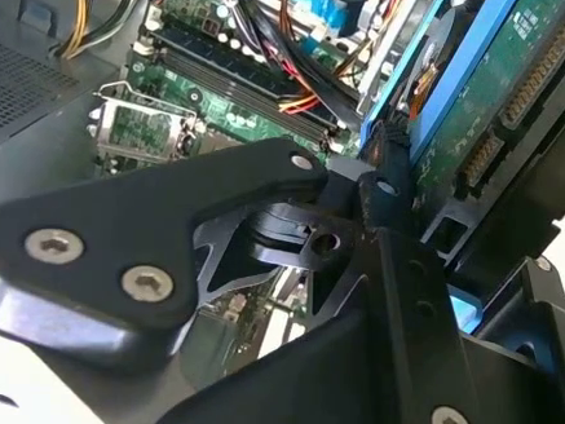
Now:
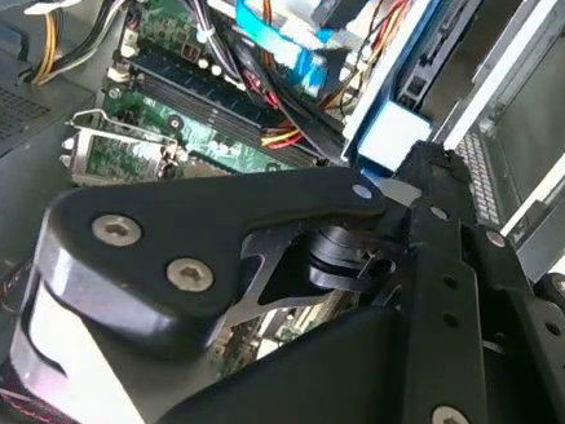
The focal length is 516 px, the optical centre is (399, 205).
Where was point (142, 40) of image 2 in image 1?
[166, 16]
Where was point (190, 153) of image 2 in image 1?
[208, 125]
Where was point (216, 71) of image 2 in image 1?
[235, 45]
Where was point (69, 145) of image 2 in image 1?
[95, 115]
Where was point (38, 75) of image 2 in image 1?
[67, 50]
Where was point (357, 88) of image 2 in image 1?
[368, 57]
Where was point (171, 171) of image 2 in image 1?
[189, 143]
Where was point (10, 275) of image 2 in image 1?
hidden
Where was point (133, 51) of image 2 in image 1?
[158, 25]
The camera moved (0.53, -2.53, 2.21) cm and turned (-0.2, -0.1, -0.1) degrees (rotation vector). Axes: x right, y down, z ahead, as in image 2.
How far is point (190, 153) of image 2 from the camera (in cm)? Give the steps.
Same point in image 1: (208, 125)
Lens distortion: small
Without the rotation = (208, 125) rotated by (0.2, 0.1, 0.1) degrees = (209, 123)
Shift in y = 123 - 153 = -30 px
Pixels from centre = 123 - 205 = -82 px
Depth = (focal length · move down - pixels from centre · move ahead) / shift = (516 · (-2.53) - (-82) · 2.21) / (-30) = (-1305.48 - (-181.22)) / (-30) = -1124.26 / (-30) = 37.5 cm
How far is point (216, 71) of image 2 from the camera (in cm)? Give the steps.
Same point in image 1: (235, 45)
Lens distortion: small
Without the rotation = (235, 45) rotated by (0.2, 0.1, 0.1) degrees = (236, 43)
Shift in y = 43 - 71 = -28 px
Pixels from centre = 43 - 205 = -162 px
Depth = (focal length · move down - pixels from centre · move ahead) / shift = (516 · (-2.53) - (-162) · 2.21) / (-28) = (-1305.48 - (-358.02)) / (-28) = -947.46 / (-28) = 33.8 cm
